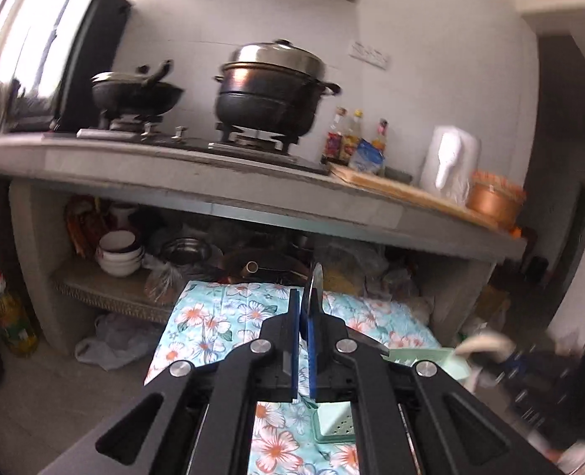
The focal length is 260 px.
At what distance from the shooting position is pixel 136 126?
0.580 metres

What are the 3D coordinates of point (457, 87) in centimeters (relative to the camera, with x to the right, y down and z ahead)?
(82.2, -75.4, 93.1)

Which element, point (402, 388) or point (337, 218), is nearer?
point (402, 388)

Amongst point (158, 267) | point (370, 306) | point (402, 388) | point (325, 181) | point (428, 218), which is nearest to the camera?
point (402, 388)

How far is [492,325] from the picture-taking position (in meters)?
1.136

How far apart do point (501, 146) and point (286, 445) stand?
1.702 m

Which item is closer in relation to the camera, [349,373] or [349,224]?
[349,373]

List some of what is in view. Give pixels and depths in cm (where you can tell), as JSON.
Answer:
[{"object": "big black pot", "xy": [273, 93], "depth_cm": 50.8}, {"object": "oil bottle", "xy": [11, 323]}, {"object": "flowered cloth", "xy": [202, 331], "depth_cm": 41.6}, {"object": "black wok", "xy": [135, 93], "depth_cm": 49.4}, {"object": "long grey counter", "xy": [227, 177], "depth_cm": 43.5}, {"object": "metal spoon", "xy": [315, 290], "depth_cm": 11.5}]

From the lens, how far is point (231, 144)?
605 millimetres

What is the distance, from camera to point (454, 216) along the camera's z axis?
525mm

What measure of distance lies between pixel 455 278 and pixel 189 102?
3.852ft

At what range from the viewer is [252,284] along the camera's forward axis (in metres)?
0.569

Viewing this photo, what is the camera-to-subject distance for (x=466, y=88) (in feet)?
3.062

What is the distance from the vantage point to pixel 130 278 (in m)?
0.679

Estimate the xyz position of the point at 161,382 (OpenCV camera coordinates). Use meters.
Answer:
(-0.039, 0.043, 0.060)

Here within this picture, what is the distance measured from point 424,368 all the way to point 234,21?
3.862ft

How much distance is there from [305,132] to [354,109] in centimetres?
45.7

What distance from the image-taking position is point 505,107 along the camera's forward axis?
0.983 meters
